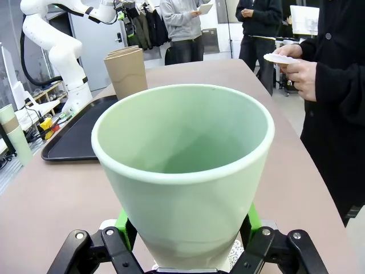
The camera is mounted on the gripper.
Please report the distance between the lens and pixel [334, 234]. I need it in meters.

0.173 meters from the camera.

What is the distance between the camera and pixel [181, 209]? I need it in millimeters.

It's 72 millimeters away.

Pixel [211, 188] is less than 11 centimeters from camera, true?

Yes

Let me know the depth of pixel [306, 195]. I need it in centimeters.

Maybe 22.9 centimeters.

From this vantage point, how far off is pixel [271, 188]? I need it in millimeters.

Close to 252 millimeters.

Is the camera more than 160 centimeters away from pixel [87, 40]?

Yes

